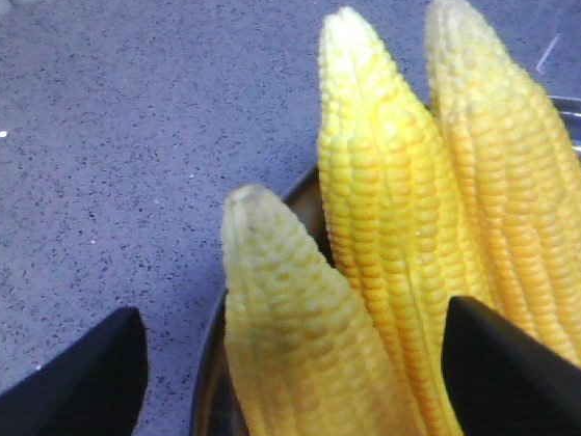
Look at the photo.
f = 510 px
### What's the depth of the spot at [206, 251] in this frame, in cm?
31.7 centimetres

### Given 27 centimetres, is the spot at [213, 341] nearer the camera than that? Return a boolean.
true

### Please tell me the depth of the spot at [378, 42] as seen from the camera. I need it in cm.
15.5 centimetres

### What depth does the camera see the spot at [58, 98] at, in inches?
14.4 inches

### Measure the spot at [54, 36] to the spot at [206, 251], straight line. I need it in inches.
8.4 inches

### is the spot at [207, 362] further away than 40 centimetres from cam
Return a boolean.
false

